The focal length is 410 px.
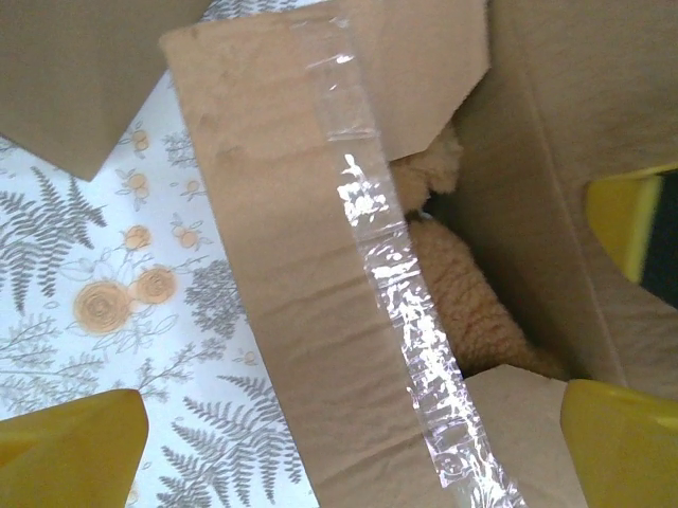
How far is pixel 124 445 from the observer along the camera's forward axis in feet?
0.286

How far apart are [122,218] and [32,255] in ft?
0.229

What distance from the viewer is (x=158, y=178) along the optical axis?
1.061 ft

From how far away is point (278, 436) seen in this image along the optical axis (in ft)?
1.022

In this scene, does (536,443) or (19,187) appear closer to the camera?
(536,443)

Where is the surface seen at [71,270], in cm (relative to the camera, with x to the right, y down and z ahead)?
(-20.5, 1.2, 30.9)

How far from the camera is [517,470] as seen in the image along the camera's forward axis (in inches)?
6.34

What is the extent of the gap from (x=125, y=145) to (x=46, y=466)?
0.310 meters

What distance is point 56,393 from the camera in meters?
0.298

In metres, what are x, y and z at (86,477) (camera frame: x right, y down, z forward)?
(-0.047, 0.041, 0.076)

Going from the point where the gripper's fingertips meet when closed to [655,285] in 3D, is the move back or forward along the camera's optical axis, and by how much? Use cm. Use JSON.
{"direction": "forward", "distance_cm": 3.3}

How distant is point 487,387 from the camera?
6.92 inches

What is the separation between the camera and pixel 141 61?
0.972 feet

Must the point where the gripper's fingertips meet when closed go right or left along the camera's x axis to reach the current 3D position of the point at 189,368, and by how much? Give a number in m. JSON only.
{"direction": "left", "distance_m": 0.118}

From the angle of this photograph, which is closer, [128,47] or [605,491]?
[605,491]

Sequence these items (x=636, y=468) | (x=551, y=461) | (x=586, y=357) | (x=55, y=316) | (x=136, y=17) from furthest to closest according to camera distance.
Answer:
(x=55, y=316) → (x=136, y=17) → (x=586, y=357) → (x=551, y=461) → (x=636, y=468)

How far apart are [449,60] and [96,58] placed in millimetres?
213

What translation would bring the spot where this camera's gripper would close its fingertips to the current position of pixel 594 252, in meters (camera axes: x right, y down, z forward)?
(0.099, -0.035, 0.070)

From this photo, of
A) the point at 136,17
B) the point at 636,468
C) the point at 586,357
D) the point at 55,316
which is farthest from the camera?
the point at 55,316

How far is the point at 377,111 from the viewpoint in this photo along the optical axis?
0.582 feet

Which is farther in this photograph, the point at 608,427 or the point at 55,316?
the point at 55,316

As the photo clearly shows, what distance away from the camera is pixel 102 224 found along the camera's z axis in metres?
0.315

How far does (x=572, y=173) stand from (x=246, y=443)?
0.280 m

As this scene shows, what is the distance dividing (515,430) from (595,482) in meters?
0.091

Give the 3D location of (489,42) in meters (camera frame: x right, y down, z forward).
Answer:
(0.068, -0.097, 0.188)

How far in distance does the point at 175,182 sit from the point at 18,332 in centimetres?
15.8

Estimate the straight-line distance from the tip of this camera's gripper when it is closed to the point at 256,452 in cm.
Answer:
25.2
